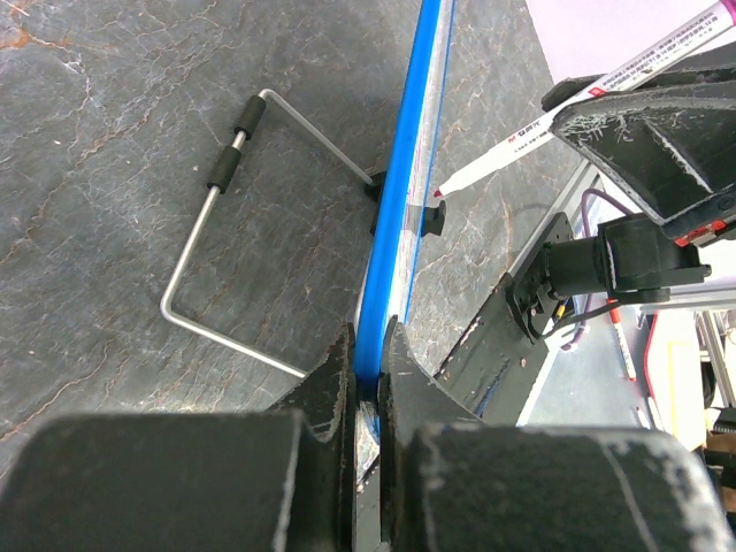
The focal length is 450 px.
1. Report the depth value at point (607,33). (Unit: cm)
The camera sees point (607,33) at a depth of 61.2cm.
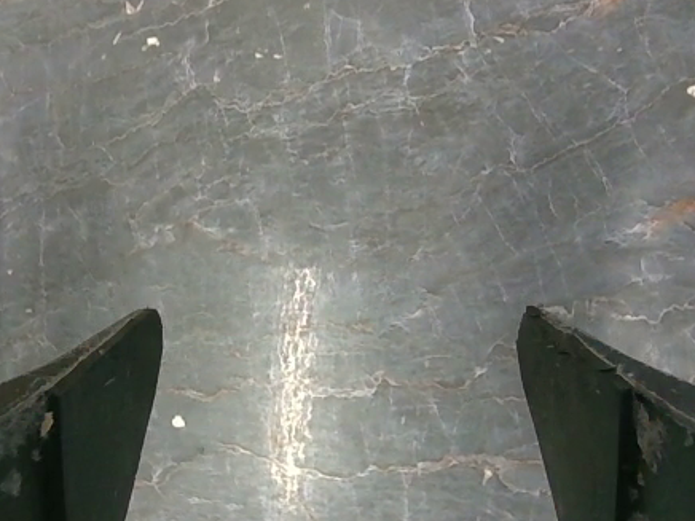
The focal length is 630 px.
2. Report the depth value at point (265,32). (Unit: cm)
The camera sees point (265,32) at a depth of 31.5cm.
